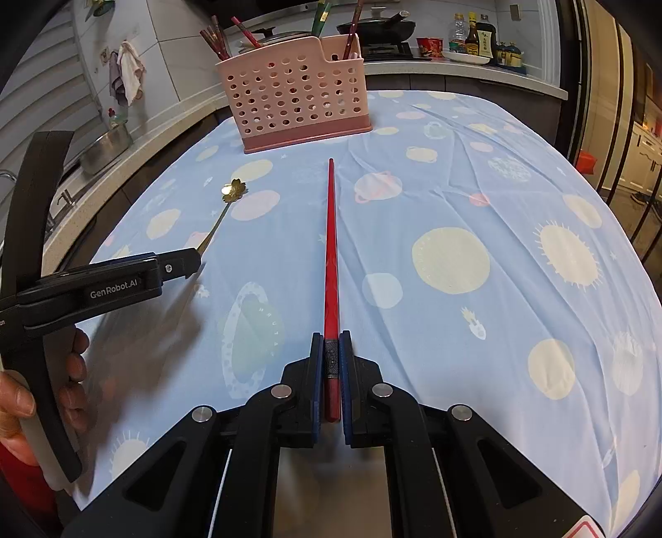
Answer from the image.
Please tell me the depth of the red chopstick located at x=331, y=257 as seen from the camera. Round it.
about 0.16 m
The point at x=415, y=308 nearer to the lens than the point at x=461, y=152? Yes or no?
yes
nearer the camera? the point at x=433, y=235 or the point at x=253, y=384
the point at x=253, y=384
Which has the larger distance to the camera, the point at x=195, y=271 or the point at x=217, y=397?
the point at x=195, y=271
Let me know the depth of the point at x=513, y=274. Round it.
about 0.13 m
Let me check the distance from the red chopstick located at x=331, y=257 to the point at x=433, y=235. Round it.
about 0.07 m
